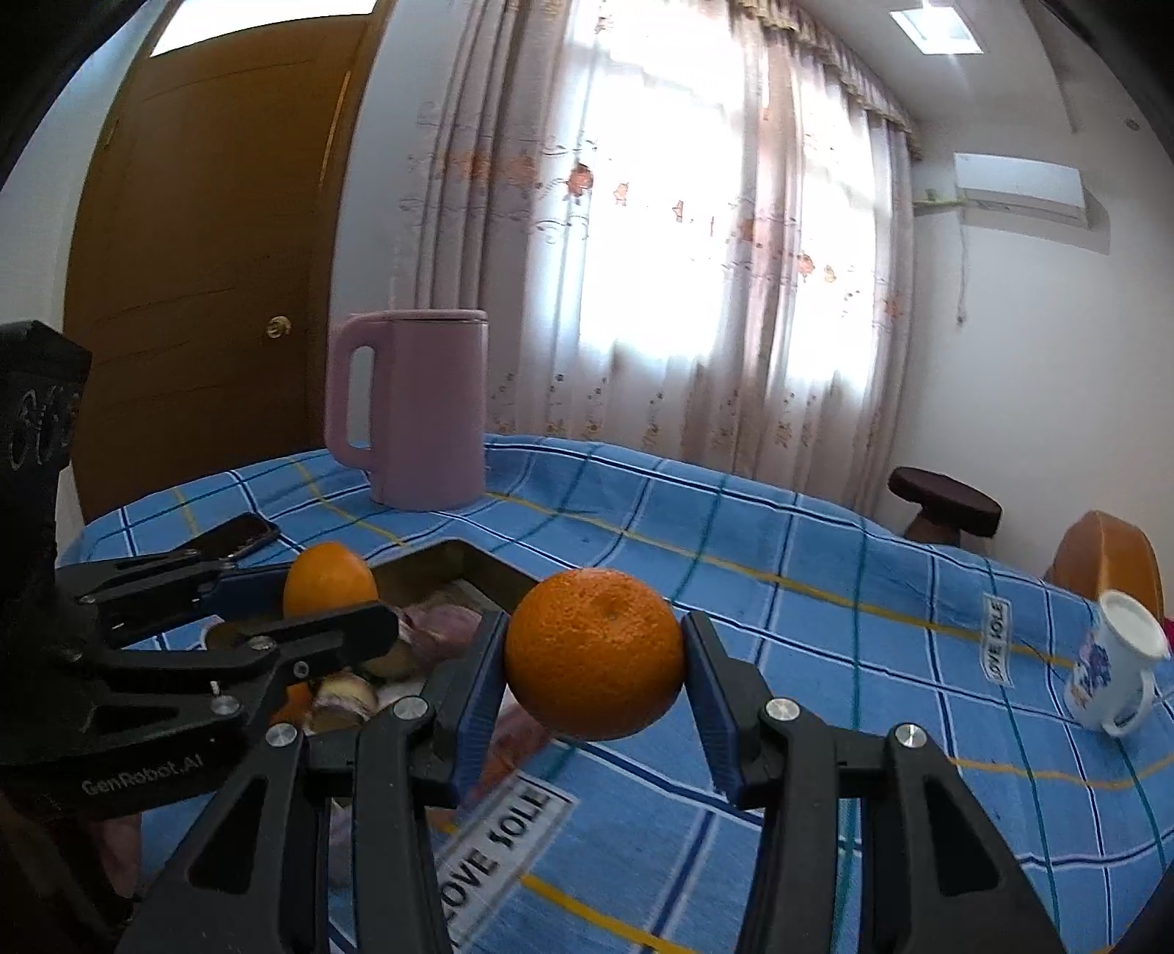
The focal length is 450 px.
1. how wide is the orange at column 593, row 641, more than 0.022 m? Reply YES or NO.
YES
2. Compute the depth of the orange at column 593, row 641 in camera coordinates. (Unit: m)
0.099
